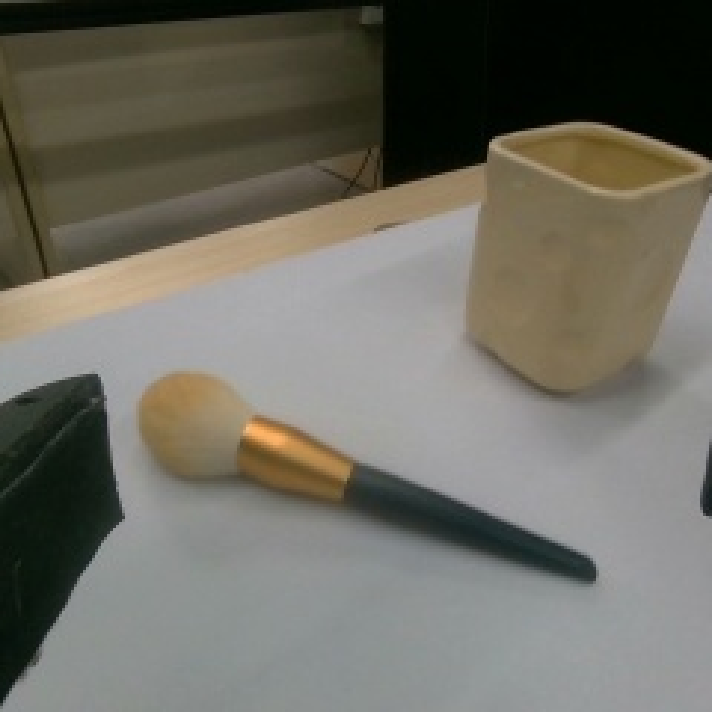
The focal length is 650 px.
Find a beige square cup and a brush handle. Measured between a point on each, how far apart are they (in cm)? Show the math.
Beige square cup: pixel (594, 191), depth ≈ 25.9 cm
Brush handle: pixel (384, 496), depth ≈ 24.9 cm
Offset in the image plane ≈ 14.8 cm
Depth offset = 25.9 - 24.9 = 1.0 cm
Distance = √(offset in the image plane² + depth offset²) = √(14.8² + 1.0²) = 14.8 cm
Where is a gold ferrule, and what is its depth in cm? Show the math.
Location: (289, 461)
Edge pixels: (242, 444), (349, 479)
Apparent span = √((349 - 242)² + (479 - 444)²) = 113 px
Real span ≈ 4.5 cm
Distance = focal length × real span / apparent span = 650 × 4.5 / 113 = 25.9 cm
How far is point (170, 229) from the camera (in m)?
1.711
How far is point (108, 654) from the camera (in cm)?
20.9
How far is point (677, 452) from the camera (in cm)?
29.3
